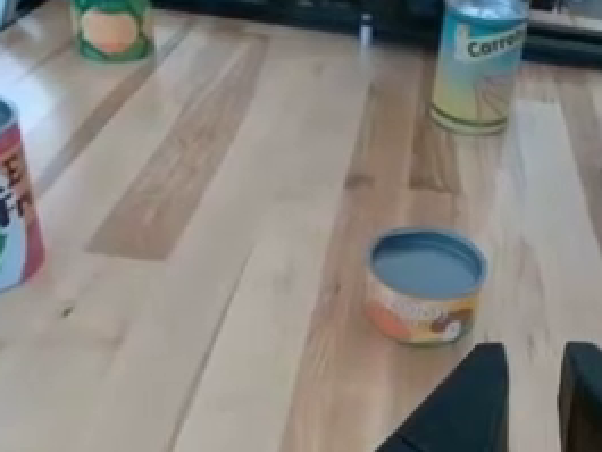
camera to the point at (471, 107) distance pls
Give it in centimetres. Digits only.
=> 57.8
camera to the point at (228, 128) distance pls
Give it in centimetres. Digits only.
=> 58.1
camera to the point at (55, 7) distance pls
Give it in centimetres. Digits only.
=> 76.6
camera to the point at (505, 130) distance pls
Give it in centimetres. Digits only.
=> 60.2
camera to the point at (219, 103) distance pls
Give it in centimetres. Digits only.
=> 61.3
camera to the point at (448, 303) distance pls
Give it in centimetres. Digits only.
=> 36.9
